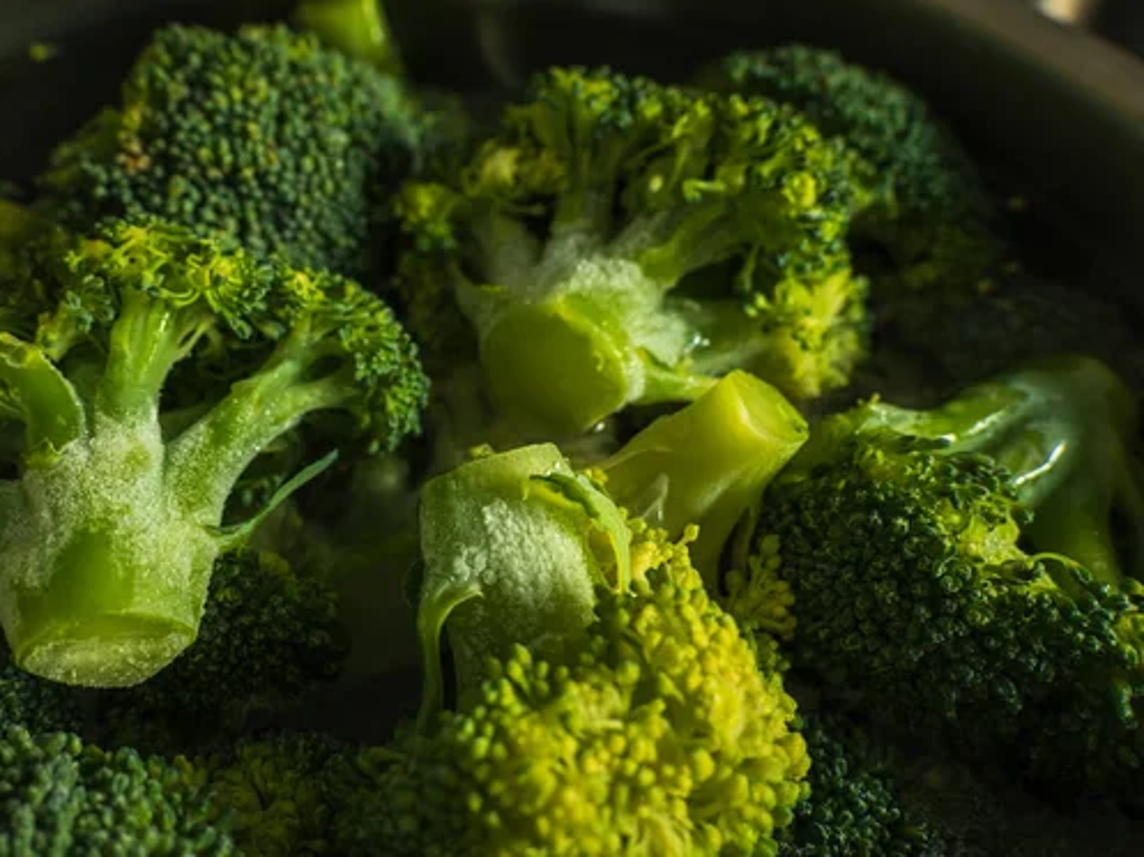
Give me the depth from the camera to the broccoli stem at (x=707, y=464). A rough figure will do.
227 mm.
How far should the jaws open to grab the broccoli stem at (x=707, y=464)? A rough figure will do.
15 mm.
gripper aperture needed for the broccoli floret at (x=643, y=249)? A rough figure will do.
58 mm.
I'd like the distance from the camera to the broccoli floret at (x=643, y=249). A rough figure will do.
241 mm.
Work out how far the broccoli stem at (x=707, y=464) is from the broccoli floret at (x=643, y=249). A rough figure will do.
31 mm.
